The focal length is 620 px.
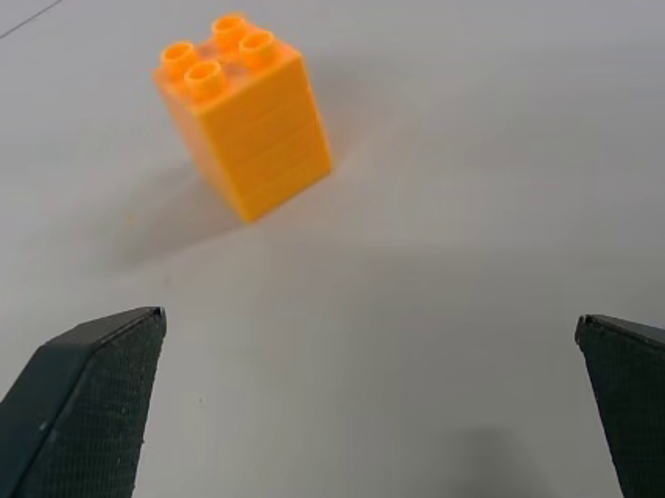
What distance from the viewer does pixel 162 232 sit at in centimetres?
19.5

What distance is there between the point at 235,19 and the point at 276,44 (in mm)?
21

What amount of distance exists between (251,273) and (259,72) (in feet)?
0.17

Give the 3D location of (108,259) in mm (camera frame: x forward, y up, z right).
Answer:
(193, -3, -71)

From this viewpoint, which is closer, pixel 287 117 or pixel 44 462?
pixel 44 462

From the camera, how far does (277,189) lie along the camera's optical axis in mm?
184

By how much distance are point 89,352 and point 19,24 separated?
0.31 metres

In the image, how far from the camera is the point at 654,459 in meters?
0.08

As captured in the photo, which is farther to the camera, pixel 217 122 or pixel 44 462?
pixel 217 122

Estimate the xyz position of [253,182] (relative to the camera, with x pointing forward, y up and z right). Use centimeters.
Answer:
(17.8, 1.9, -2.3)

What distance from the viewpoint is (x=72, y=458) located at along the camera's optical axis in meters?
0.07

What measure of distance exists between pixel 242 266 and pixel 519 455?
0.09 metres

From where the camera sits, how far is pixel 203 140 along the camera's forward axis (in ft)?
0.56

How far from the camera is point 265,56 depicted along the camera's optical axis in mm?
163

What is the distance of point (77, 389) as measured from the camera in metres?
0.07

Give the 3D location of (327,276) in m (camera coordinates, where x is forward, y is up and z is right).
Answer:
(0.161, -0.007, -0.001)

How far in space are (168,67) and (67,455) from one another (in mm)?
134

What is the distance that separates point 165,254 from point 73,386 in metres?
0.12

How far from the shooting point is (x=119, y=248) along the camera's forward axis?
19.6 centimetres

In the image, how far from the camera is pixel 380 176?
0.607ft
